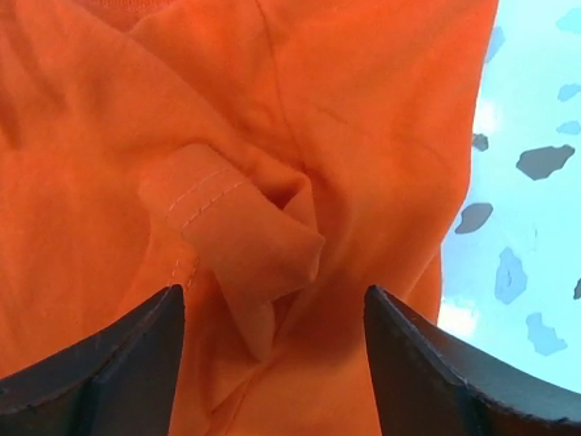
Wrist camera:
I'd like to know the distance between the point at <541, 29> and the point at <21, 360>. In cm, please. -> 19.6
What's the depth to the point at <482, 20> (cm)? -> 15.4
What is the distance between the point at <482, 20> and the point at <177, 66>, measured point to point (cm)? -> 9.1
Estimate the real-world distance between the point at <251, 77> and the point at <85, 376>. In cm, please. -> 10.3
Depth to the point at <177, 66>, please. In cm, please. -> 15.2
Give the depth of the point at <412, 369> relative to the camera. In cm, please. -> 9.9
Let me know the depth of the point at <85, 376>. In cm, please. -> 8.0
What depth would a depth sensor at the camera report for the point at <541, 29> (cm)? -> 16.5
